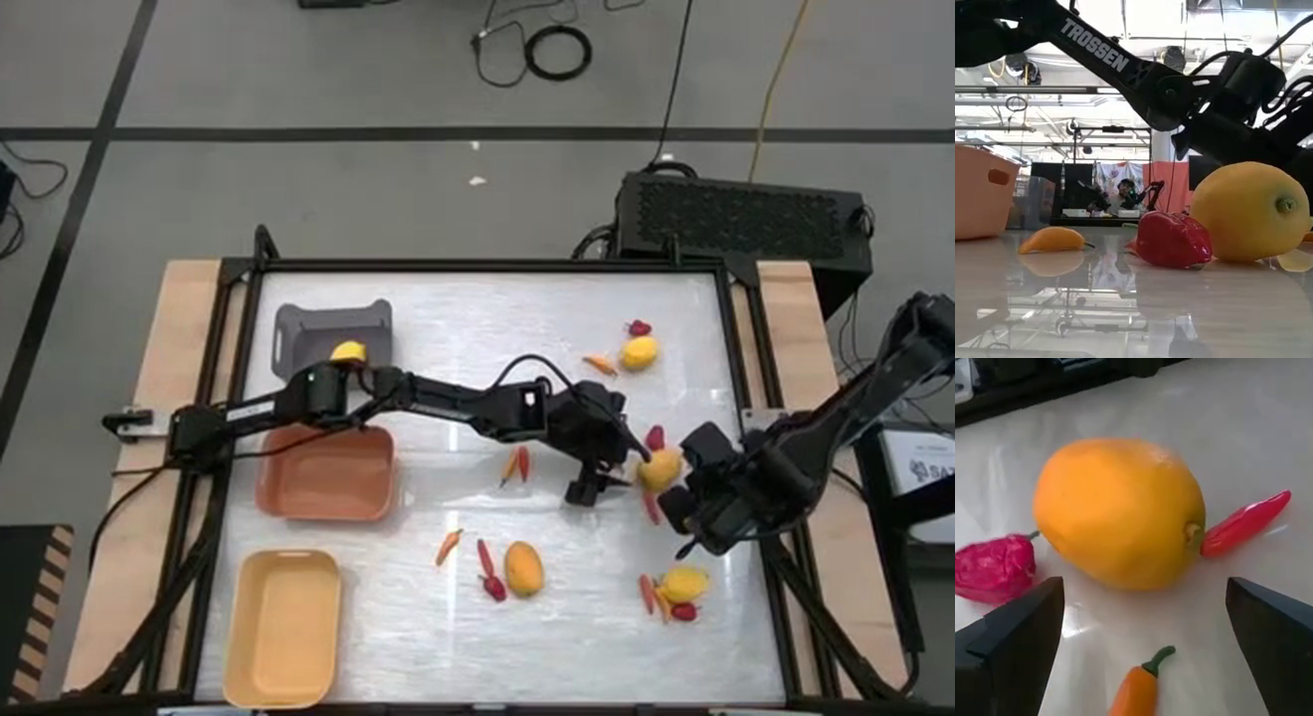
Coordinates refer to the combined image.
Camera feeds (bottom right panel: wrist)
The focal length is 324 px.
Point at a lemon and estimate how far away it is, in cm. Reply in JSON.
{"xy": [1119, 511], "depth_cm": 10.5}
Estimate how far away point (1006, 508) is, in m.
0.182
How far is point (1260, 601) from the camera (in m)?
0.088
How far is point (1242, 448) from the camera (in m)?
0.185
